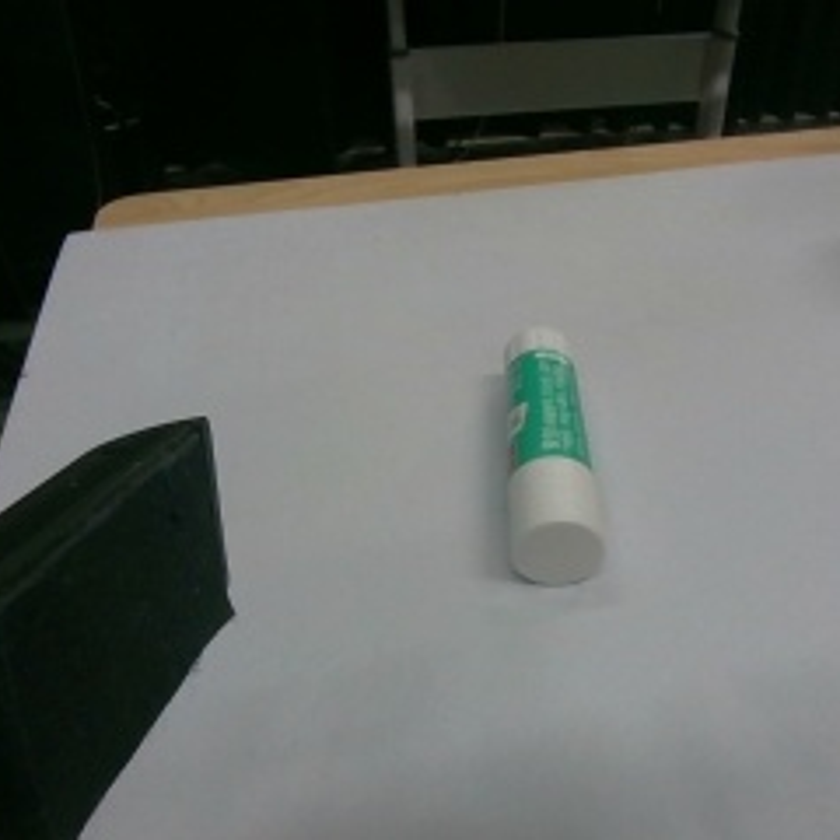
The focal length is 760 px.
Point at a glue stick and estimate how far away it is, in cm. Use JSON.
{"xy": [554, 505], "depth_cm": 20.3}
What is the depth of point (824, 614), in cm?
20.7
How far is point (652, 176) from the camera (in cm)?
45.2
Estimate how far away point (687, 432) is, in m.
0.266
